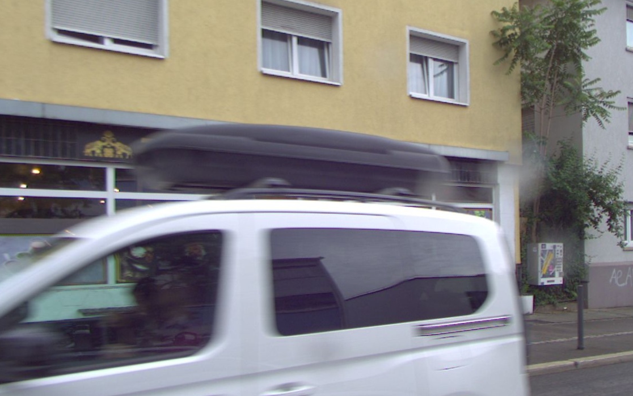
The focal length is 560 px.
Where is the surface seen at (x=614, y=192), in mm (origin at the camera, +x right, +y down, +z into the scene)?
(7374, -135, 13609)

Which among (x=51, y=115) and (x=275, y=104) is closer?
(x=51, y=115)

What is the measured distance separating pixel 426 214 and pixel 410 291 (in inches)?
18.3

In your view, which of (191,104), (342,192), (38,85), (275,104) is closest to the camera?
(342,192)

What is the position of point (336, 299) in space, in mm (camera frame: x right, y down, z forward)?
(97, 473, 2664)

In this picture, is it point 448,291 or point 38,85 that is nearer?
point 448,291

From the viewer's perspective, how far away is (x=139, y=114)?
9317 millimetres

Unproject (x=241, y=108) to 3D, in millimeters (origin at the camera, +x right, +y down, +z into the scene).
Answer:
(-1345, -1542, 10305)

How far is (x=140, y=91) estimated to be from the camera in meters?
9.51

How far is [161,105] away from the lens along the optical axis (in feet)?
31.5

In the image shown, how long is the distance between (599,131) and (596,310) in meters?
5.29

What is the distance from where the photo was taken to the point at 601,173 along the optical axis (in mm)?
13662

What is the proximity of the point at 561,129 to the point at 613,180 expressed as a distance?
101 inches

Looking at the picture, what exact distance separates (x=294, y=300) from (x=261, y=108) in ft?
26.3

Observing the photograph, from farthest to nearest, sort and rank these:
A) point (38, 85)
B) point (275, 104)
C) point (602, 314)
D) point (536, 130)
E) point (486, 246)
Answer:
point (536, 130), point (602, 314), point (275, 104), point (38, 85), point (486, 246)

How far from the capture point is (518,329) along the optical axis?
3.23 m

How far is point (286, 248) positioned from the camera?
282 cm

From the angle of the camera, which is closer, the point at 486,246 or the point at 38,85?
the point at 486,246

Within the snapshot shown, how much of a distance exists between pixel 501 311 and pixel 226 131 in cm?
777

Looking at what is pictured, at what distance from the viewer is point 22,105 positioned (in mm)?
8450

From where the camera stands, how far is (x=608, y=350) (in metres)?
7.58

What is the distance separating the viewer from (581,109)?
14315 mm

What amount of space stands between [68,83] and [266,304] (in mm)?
7391
